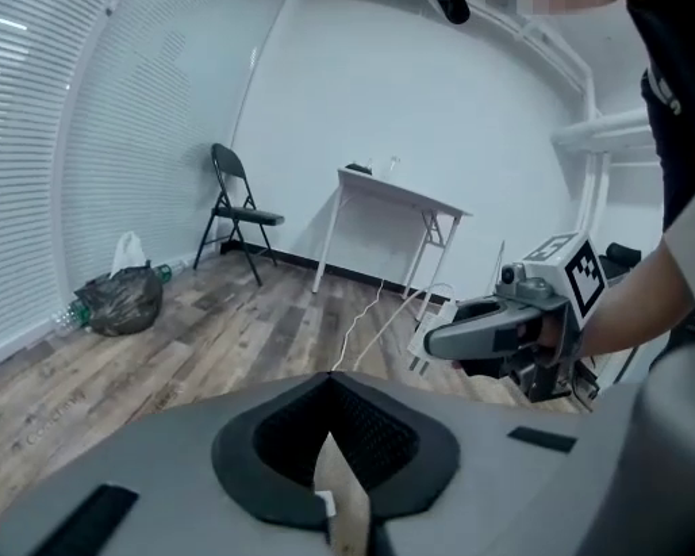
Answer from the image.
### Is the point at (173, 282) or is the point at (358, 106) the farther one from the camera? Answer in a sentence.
Between the point at (173, 282) and the point at (358, 106), the object deeper in the scene is the point at (358, 106).

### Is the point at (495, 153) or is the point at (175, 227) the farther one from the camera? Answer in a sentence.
Between the point at (495, 153) and the point at (175, 227), the object deeper in the scene is the point at (495, 153).

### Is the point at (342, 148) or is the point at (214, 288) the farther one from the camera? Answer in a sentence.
Between the point at (342, 148) and the point at (214, 288), the object deeper in the scene is the point at (342, 148).

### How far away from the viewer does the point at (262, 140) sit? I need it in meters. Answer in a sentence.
The distance from the camera to the point at (262, 140) comes out to 1.32 m.

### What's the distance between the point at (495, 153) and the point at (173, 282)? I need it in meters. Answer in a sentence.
Measured in 3D, the distance from the point at (495, 153) to the point at (173, 282) is 2.58 m.

